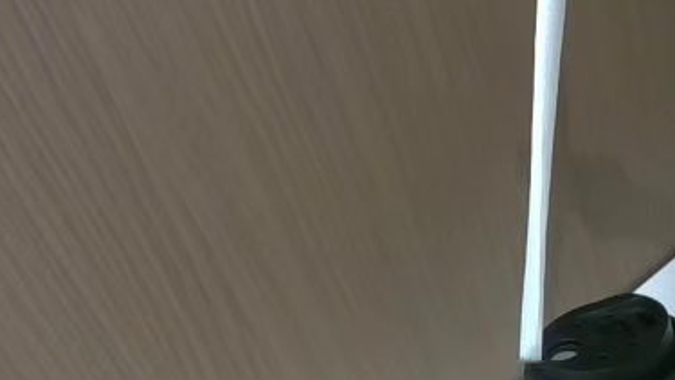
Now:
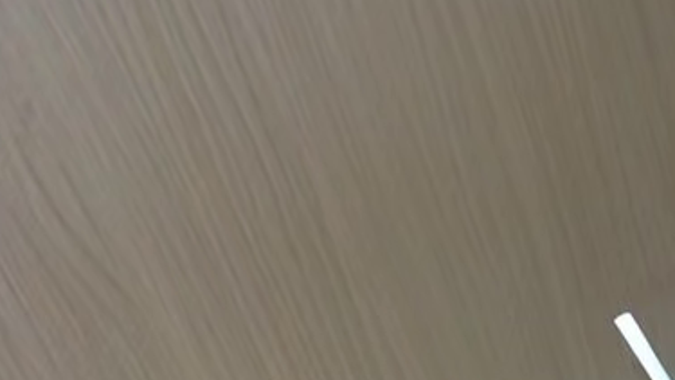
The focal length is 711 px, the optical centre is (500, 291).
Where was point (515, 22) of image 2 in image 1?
out of view
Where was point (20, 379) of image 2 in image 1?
out of view
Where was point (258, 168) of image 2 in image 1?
[18, 27]
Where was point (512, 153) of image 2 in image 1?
[320, 25]
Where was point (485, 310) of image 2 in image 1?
[302, 191]
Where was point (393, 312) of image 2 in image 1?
[198, 192]
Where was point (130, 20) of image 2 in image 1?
out of view
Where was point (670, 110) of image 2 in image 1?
out of view
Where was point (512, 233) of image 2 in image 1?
[326, 110]
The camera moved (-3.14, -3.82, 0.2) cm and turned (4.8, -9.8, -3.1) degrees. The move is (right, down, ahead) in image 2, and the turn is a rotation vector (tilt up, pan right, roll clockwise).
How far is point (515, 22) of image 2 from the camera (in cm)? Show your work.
In image 1: out of view, so can't triangulate
Estimated depth ≈ 41.0 cm
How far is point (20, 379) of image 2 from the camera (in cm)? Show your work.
In image 1: out of view, so can't triangulate
Estimated depth ≈ 30.4 cm
